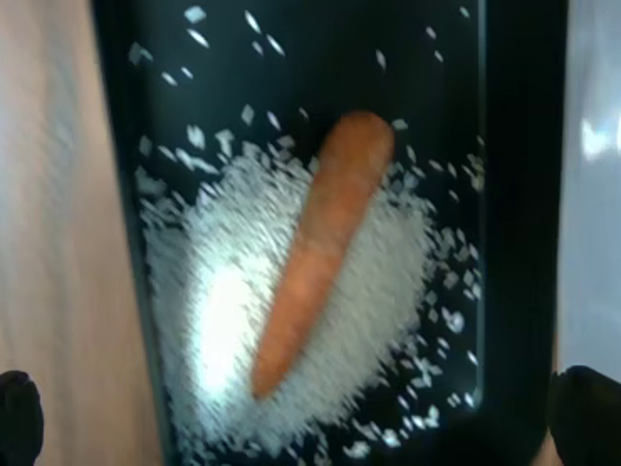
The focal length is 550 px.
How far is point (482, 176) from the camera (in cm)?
27.3
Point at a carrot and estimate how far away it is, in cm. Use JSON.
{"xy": [360, 143], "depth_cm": 21.4}
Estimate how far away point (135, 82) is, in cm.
20.3
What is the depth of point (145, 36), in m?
0.201
